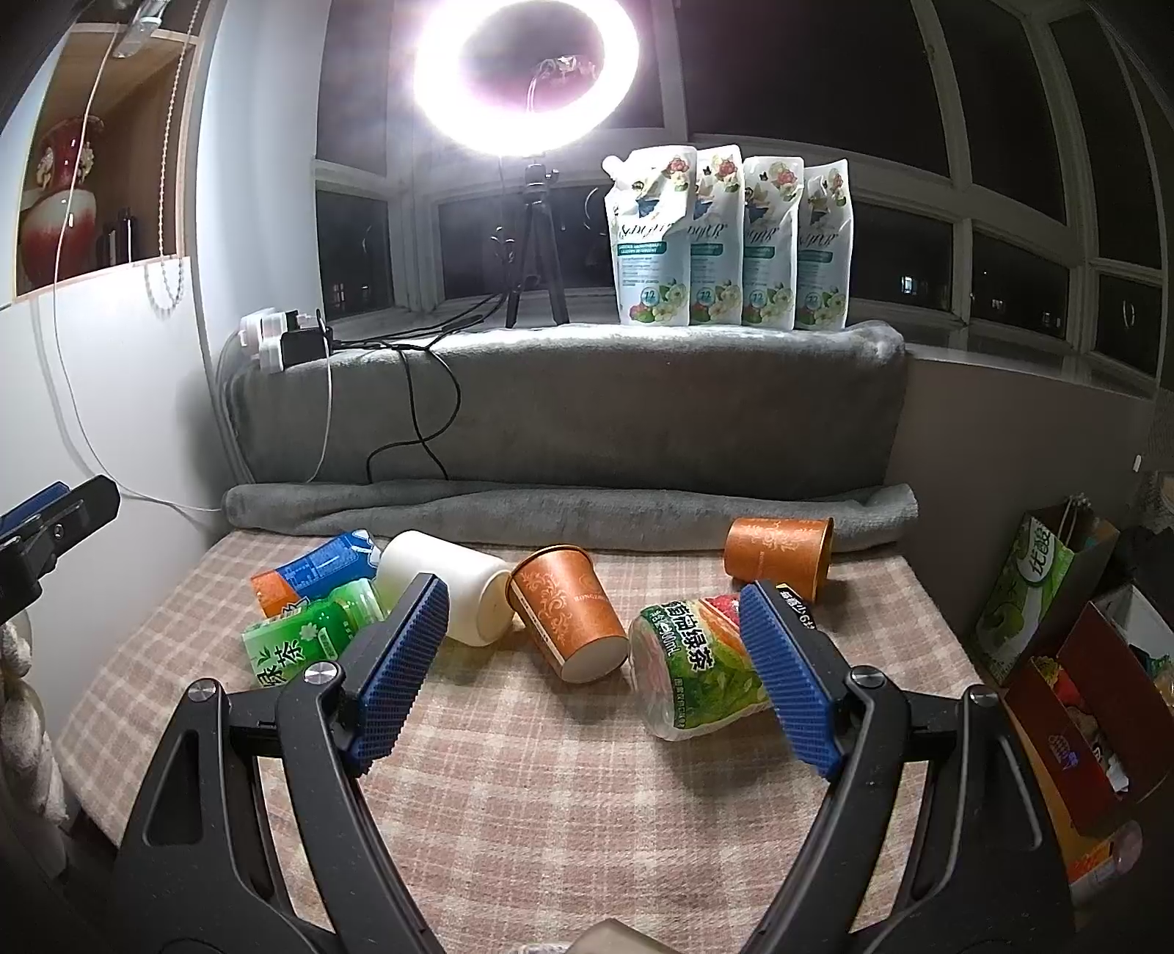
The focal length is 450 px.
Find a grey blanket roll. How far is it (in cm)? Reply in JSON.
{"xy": [462, 511], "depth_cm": 43.2}
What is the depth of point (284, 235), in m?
0.568
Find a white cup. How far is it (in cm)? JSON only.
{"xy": [475, 577], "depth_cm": 29.6}
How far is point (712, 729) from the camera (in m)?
0.209
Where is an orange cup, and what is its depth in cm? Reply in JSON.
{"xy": [556, 594], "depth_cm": 28.5}
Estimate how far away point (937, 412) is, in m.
0.373
